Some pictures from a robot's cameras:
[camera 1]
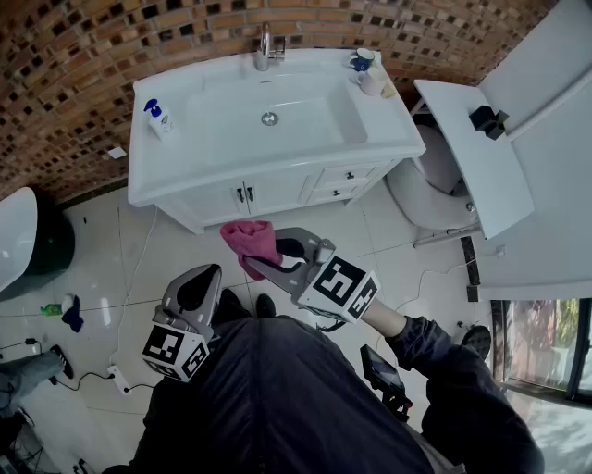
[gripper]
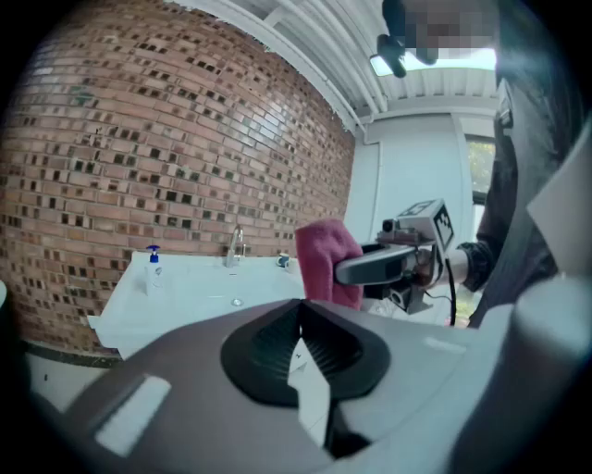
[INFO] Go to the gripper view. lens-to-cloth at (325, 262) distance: 0.14 m
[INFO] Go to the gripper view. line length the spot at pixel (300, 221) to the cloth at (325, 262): 1.06 m
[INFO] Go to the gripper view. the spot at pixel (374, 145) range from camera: 1.58 m
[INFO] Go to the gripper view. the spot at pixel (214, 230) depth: 0.72 m
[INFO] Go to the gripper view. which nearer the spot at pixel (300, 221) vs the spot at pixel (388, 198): the spot at pixel (300, 221)
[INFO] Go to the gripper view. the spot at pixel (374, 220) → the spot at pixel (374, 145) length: 1.07 m
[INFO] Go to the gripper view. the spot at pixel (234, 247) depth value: 0.74 m
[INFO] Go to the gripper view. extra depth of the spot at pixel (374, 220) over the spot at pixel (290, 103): 0.61 m
